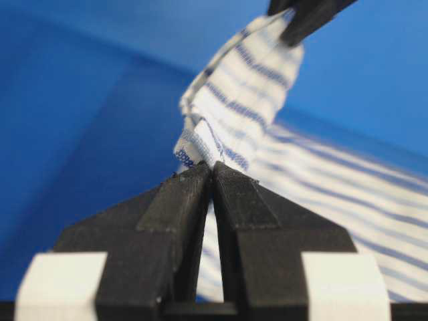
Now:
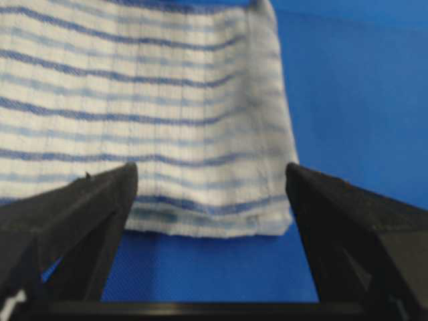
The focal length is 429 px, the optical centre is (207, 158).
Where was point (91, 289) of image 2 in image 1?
on the gripper
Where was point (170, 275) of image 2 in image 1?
out of view
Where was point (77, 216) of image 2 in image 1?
on the gripper
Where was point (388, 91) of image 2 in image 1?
out of view
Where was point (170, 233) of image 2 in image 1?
out of view
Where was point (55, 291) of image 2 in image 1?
on the gripper
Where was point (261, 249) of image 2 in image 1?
out of view
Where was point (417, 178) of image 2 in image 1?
out of view
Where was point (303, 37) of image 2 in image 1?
out of view
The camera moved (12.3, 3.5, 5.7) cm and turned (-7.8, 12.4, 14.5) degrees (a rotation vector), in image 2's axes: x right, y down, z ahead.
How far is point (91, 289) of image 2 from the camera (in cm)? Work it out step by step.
In image 1: it moves with the camera, so can't triangulate
Estimated depth ≈ 12.5 cm
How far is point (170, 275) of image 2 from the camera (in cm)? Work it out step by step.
In image 1: out of view, so can't triangulate
Estimated depth ≈ 20.7 cm
